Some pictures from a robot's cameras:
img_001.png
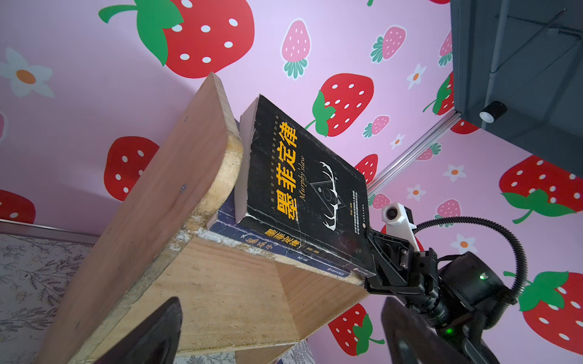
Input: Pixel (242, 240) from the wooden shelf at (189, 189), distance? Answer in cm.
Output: 5.5 centimeters
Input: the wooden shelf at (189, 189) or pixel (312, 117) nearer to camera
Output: the wooden shelf at (189, 189)
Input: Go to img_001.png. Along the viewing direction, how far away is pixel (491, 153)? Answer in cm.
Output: 67.1 centimeters
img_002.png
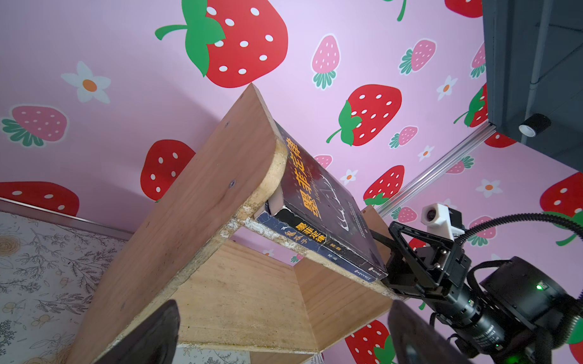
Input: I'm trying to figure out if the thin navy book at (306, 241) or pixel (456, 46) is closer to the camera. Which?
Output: the thin navy book at (306, 241)
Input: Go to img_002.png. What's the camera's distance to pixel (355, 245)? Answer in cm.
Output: 24.7 centimeters
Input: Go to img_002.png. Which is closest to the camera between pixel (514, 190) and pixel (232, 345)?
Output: pixel (232, 345)
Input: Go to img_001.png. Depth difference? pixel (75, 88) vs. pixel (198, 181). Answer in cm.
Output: 18.1 centimeters
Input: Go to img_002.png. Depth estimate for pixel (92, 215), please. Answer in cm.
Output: 49.2 centimeters
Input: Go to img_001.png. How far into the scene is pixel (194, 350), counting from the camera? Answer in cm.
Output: 29.1 centimeters
